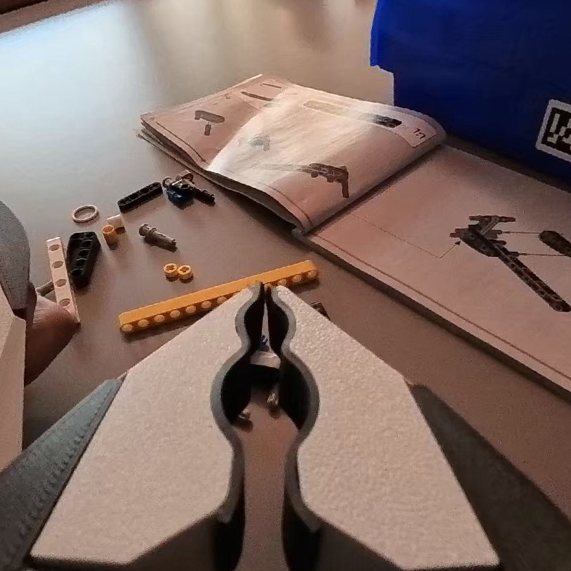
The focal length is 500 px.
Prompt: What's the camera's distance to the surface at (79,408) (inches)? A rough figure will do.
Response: 3 inches.

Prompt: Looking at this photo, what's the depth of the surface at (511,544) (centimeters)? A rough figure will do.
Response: 6 centimeters.

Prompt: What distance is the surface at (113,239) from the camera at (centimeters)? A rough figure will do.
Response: 29 centimeters.

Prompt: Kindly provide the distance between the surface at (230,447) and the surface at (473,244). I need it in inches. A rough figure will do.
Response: 9 inches.

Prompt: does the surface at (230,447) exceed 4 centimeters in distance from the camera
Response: Yes.

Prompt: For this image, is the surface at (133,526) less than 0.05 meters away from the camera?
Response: No.

